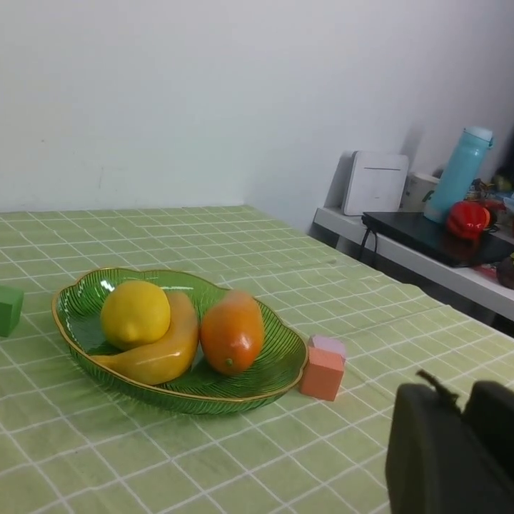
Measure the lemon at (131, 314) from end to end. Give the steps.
Physical span ≈ 6.5 cm
Edges: (101, 322), (169, 304)
Span in pixels = sqrt((169 - 101)^2 + (322 - 304)^2) = 70 px
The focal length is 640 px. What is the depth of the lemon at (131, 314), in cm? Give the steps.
Distance from the camera = focal length * physical span / span in pixels = 640 * 6.5 / 70 = 59.4 cm
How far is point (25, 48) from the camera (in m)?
0.80
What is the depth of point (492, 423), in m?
0.10
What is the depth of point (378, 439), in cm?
59.9
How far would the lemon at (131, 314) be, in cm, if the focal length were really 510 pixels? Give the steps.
Distance from the camera = focal length * physical span / span in pixels = 510 * 6.5 / 70 = 47.4 cm
